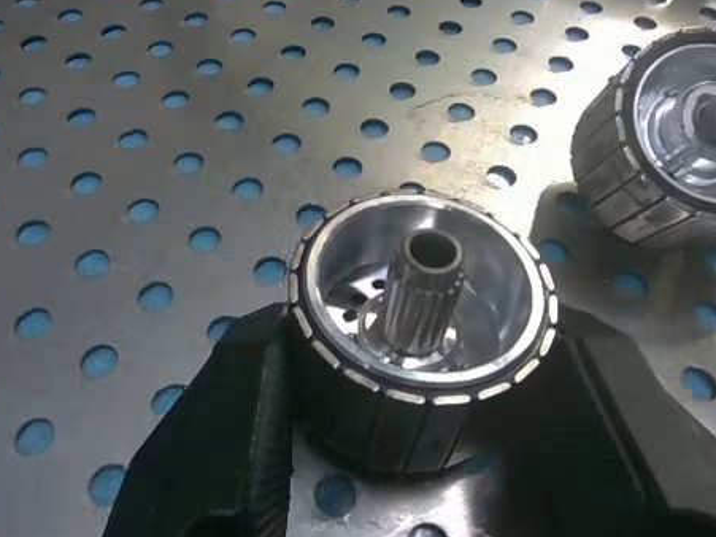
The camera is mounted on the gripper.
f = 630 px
In the real world, how wide is the metal roller, in cm? Answer in JSON.
Answer:
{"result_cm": 3.7}
